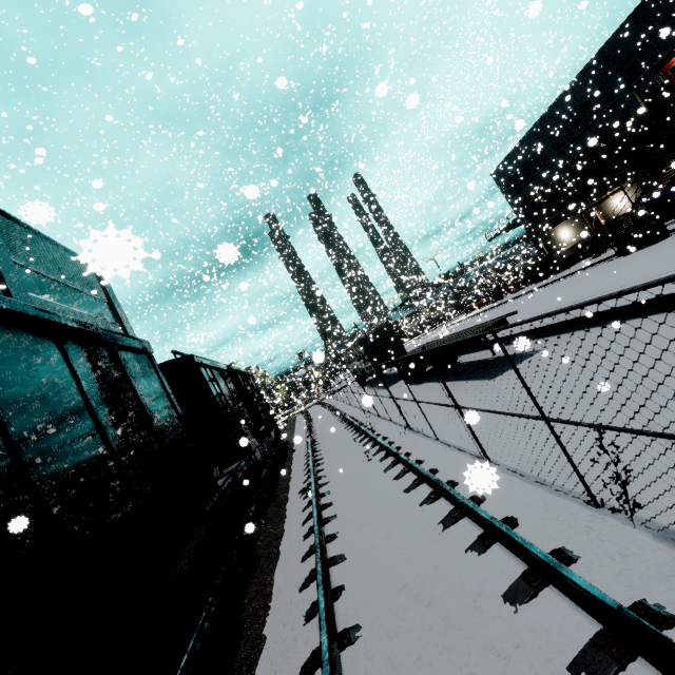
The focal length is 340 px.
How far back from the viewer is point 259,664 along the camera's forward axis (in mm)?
3891

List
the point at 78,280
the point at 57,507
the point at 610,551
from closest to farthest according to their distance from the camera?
the point at 610,551
the point at 57,507
the point at 78,280

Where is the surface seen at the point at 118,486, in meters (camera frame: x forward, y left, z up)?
(4.07, 2.64, -1.80)

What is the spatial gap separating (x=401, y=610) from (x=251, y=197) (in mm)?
4553

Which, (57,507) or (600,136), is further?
(600,136)

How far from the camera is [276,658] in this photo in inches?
149

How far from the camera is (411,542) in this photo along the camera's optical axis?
4414 millimetres

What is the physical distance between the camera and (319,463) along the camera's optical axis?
10.9m

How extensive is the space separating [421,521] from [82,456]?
171 inches

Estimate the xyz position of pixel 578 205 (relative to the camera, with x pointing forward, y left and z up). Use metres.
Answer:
(34.72, -24.79, 13.62)

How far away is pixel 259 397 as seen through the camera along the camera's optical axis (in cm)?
1977

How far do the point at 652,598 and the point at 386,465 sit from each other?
220 inches

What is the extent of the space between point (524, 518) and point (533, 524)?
147 millimetres

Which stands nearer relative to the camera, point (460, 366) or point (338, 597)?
point (338, 597)

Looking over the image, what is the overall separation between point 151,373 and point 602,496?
7260 mm

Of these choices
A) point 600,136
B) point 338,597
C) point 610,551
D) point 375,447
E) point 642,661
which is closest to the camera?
point 642,661

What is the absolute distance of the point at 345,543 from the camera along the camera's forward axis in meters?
5.27

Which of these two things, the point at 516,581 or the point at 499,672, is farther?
the point at 516,581

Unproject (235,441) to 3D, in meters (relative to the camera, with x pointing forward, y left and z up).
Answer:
(9.91, 2.99, -3.05)

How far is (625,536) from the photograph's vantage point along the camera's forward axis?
2895 millimetres

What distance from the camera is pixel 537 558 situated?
2889mm

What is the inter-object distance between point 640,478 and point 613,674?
2.20m

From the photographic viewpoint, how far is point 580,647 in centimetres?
228
